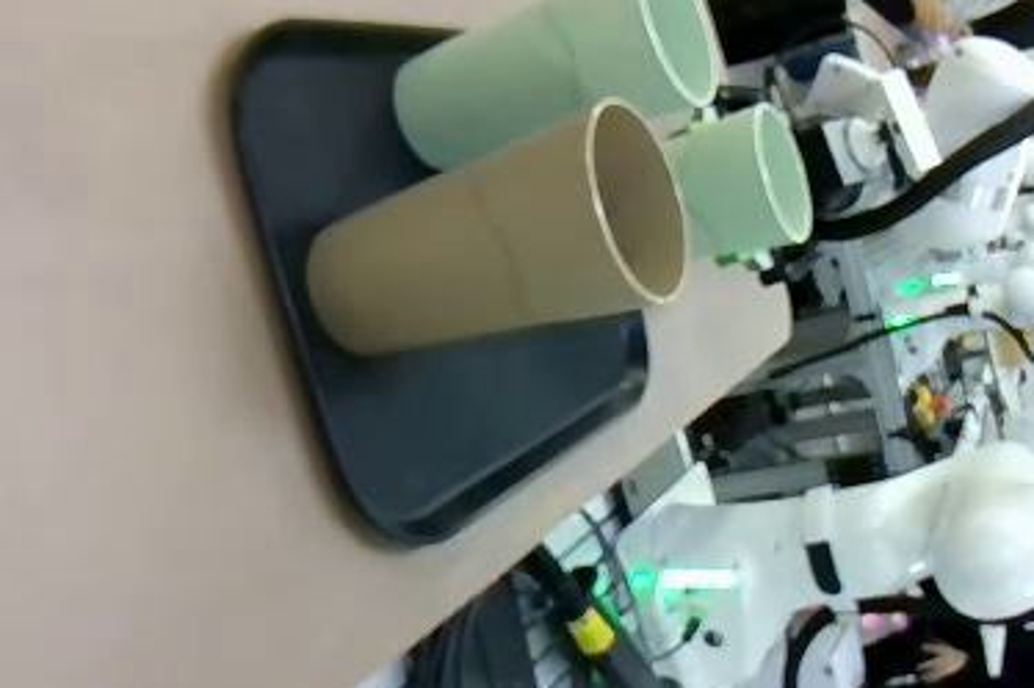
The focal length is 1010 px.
Operator: Need the farther of the mint cup seen at x=628, y=37 and the tan cup seen at x=559, y=227 from the camera.
1: the mint cup
2: the tan cup
Robot: 1
Operator: Give me the direct distance from the mint cup seen at x=628, y=37 to the tan cup seen at x=559, y=227.
1: 27.9cm
2: 59.2cm
3: 13.1cm
Robot: 3
Operator: To grasp the tan cup seen at x=559, y=227, what opening width is needed?
1: 11.9cm
2: 7.1cm
Robot: 2
Operator: Please estimate the real-world length of the tan cup seen at x=559, y=227, taking its longest visible dimension.
1: 31.4cm
2: 17.0cm
3: 9.2cm
4: 57.8cm
Robot: 2
